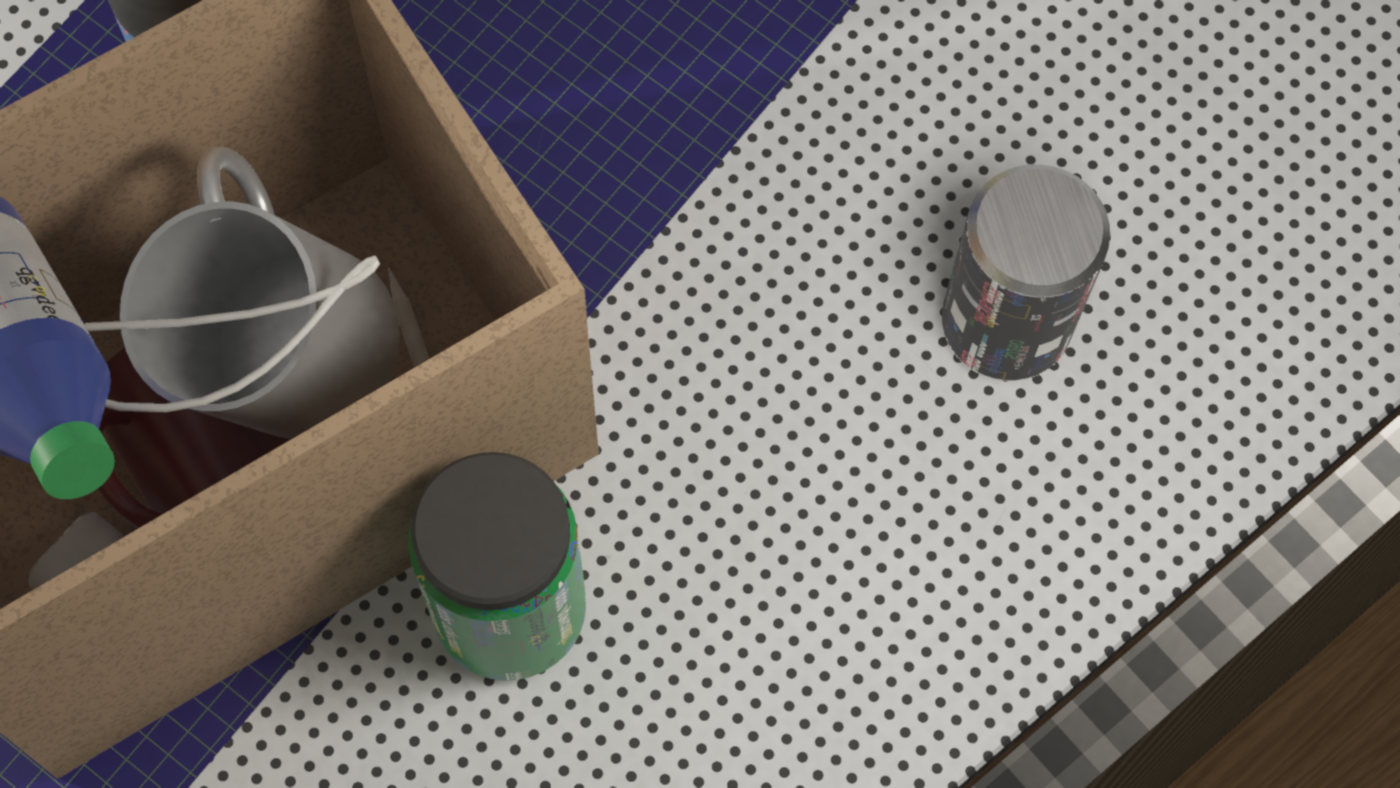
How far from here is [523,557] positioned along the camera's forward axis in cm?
107.5

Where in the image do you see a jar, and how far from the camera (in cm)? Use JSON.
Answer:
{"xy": [499, 565], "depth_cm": 107.3}

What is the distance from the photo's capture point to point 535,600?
1.09 m

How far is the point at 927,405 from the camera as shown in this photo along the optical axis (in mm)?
1248

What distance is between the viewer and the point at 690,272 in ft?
4.17

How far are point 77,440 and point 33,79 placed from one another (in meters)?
0.37

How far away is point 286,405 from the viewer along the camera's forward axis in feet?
3.54

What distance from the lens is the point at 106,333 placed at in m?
1.25

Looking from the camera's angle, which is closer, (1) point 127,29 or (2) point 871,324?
(1) point 127,29

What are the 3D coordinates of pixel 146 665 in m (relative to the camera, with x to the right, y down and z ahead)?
(-0.246, 0.121, 1.116)

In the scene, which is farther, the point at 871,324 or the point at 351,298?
the point at 871,324

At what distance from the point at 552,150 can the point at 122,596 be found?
37.4 centimetres

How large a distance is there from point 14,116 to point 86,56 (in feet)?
0.86

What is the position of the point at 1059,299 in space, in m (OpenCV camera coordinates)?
(0.164, -0.043, 1.147)

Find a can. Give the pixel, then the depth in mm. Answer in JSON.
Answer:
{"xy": [1024, 271], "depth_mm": 1141}

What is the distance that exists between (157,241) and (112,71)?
0.07 meters

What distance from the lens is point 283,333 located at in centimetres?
115.5

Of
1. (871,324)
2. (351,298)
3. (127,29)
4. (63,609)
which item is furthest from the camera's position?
(871,324)

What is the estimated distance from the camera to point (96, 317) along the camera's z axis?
125.0 cm
